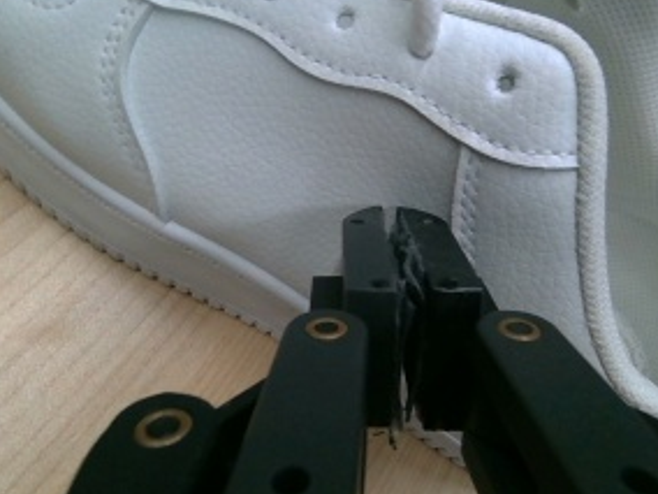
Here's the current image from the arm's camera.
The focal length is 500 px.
Question: Estimate depth: pixel x=26, y=59.
1. 180 millimeters 2. 116 millimeters
Answer: 2

Question: Pixel x=68, y=434 or pixel x=404, y=360, farther from camera?
1. pixel x=68, y=434 2. pixel x=404, y=360
Answer: 1

Question: Range to pixel x=167, y=84?
1. 117 millimeters 2. 59 millimeters
Answer: 1

Question: Camera-to-pixel x=249, y=128 range?
1. 60 millimeters 2. 117 millimeters 3. 30 millimeters
Answer: 2

Question: How far from the camera would you say pixel x=61, y=492 is?
1. 82 millimeters 2. 166 millimeters 3. 116 millimeters 4. 236 millimeters
Answer: 3

Question: How far away from the viewer does pixel x=286, y=59 sit?
1. 203 millimeters 2. 111 millimeters
Answer: 2

Question: From pixel x=249, y=128, how far is pixel x=61, y=492?
1. 94 millimeters 2. 202 millimeters 3. 432 millimeters 4. 44 millimeters
Answer: 1

Question: How far is pixel x=286, y=59 located from pixel x=167, y=84?
1. 29 millimeters 2. 17 millimeters 3. 10 millimeters
Answer: 1

